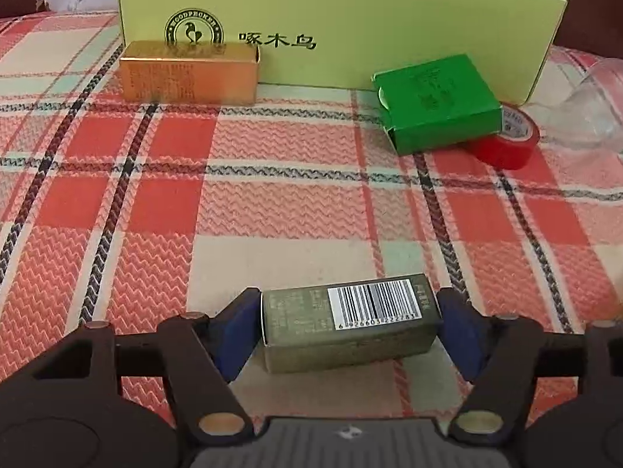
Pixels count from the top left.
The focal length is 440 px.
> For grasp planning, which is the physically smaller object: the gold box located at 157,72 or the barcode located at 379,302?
barcode
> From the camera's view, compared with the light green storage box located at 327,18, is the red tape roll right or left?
right
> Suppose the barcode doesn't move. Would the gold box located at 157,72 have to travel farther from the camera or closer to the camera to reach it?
closer
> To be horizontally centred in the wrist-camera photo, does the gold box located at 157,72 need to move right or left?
right
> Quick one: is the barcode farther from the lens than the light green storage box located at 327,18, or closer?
closer
